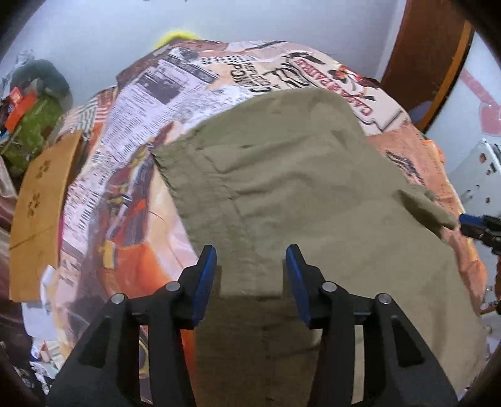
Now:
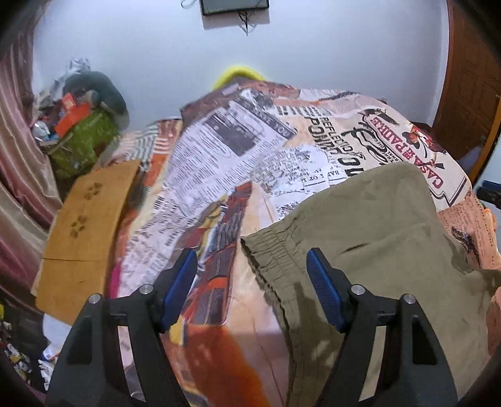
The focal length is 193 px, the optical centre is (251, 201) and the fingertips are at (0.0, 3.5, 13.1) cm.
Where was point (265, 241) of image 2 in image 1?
[168, 150]
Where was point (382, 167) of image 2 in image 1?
[294, 90]
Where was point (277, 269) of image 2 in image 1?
[177, 169]
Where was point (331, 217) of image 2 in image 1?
[234, 127]
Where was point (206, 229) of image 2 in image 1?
[134, 166]
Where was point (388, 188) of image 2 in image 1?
[298, 105]
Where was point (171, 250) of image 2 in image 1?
[103, 188]
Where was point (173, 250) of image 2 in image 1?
[105, 187]
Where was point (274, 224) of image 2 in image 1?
[178, 137]
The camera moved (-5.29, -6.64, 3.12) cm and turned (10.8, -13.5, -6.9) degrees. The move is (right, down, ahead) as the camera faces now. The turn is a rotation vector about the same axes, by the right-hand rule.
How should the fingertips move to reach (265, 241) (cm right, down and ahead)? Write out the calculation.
In image 1: (168, 150)
Lens distortion: too large to triangulate
Depth by eye ≈ 20.1 cm
Right of the camera = (x - centre x) · depth / focal length = (265 - 251) · 20.1 / 193 = 1.5 cm
Down from the camera = (y - centre y) · depth / focal length = (241 - 201) · 20.1 / 193 = 4.2 cm
From the fingertips = (right, down, depth) - fingertips = (1.5, 4.2, 20.1) - (0.0, 3.5, 13.1) = (1.5, 0.7, 7.0) cm
Is that point where the fingertips would close? no
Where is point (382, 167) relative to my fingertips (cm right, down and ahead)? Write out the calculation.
In image 1: (294, 90)
Lens distortion: too large to triangulate
Depth by eye ≈ 24.7 cm
Right of the camera ≈ 20.4 cm
Down from the camera ≈ -5.4 cm
From the fingertips = (right, down, depth) - fingertips = (20.4, -5.4, 24.7) - (0.0, 3.5, 13.1) = (20.4, -8.9, 11.6) cm
Is that point where the fingertips would close? no
